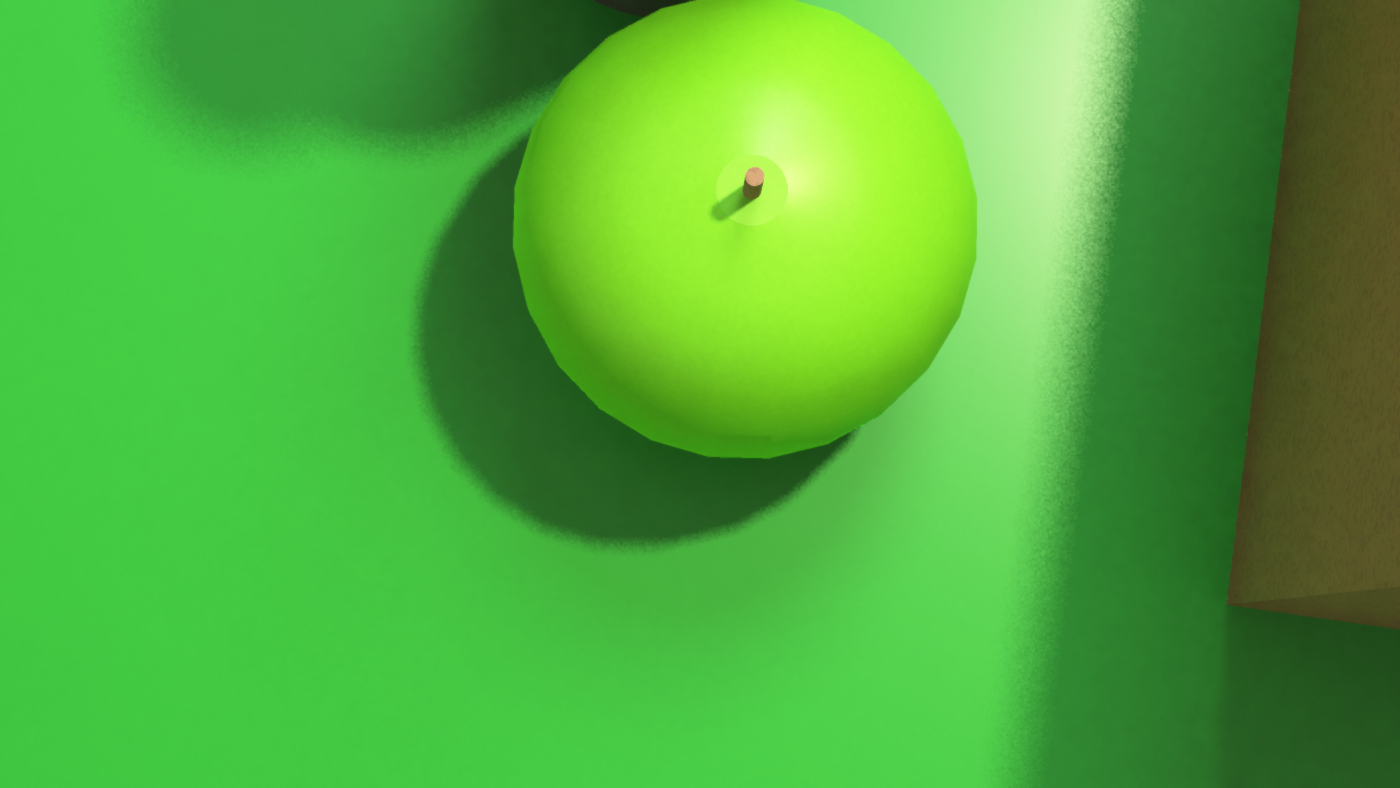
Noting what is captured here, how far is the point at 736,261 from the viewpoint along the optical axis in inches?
14.15

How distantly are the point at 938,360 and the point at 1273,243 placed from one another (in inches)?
2.15

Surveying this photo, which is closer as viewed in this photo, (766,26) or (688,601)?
(766,26)

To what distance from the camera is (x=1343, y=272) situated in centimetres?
37.0

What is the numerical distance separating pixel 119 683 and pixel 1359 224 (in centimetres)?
19.4

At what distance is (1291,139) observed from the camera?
417mm

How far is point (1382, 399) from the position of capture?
1.113 ft

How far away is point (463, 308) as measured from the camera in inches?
16.48

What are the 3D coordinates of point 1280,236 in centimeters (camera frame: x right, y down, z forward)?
(8.8, -2.4, 41.5)

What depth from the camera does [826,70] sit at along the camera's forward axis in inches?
14.42

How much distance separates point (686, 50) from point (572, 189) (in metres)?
0.024

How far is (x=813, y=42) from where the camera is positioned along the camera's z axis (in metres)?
0.369

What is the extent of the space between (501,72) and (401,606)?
0.084 meters

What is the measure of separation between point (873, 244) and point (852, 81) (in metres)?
0.023

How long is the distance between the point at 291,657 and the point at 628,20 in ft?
0.363

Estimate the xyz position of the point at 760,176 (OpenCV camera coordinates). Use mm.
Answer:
(8, -28, 349)

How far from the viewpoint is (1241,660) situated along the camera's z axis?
41.5 centimetres

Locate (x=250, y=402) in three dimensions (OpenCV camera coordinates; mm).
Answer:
(-69, 1, 417)

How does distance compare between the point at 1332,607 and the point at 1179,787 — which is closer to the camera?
the point at 1332,607

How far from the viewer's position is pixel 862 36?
0.377 metres
